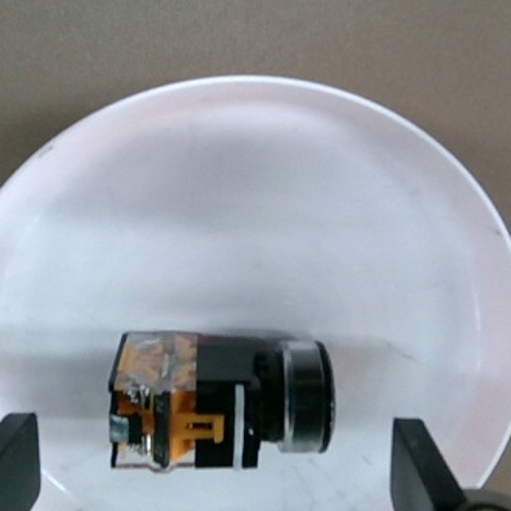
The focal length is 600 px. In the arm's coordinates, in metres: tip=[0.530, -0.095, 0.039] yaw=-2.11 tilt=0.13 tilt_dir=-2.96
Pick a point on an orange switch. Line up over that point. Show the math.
Orange switch: at (219, 401)
Going straight down, the gripper lands at: (219, 411)
Gap right in the image: about 0.000 m
Gap up in the image: about 0.004 m
Image right, in the arm's axes = (cos(yaw), sin(yaw)) = (cos(-2.11), sin(-2.11)) = (-0.513, -0.858)
Image up, in the arm's axes = (-sin(yaw), cos(yaw)) = (0.858, -0.513)
Move = gap right * image right + gap up * image up = 0.000 * (-0.513, -0.858) + 0.004 * (0.858, -0.513) = (0.003, -0.002) m
Target = tip + move = (0.530, -0.095) + (0.003, -0.002) = (0.533, -0.097) m
Length of the move = sqrt(0.003^2 + (-0.002)^2) = 0.004 m
Already lined up (within 0.02 m)? 0.004 < 0.02, so yes
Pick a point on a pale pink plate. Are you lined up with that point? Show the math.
Pale pink plate: at (225, 182)
Going straight down, the gripper lands at: (219, 411)
Gap right in the image: about 0.004 m
Gap up in the image: about 0.063 m
Image right, in the arm's axes = (cos(yaw), sin(yaw)) = (cos(-2.11), sin(-2.11)) = (-0.513, -0.858)
Image up, in the arm's axes = (-sin(yaw), cos(yaw)) = (0.858, -0.513)
Move = gap right * image right + gap up * image up = 0.004 * (-0.513, -0.858) + 0.063 * (0.858, -0.513) = (0.052, -0.036) m
Target = tip + move = (0.530, -0.095) + (0.052, -0.036) = (0.582, -0.131) m
Length of the move = sqrt(0.052^2 + (-0.036)^2) = 0.063 m
Lined up (within 0.02 m)? 0.063 >= 0.02, so no
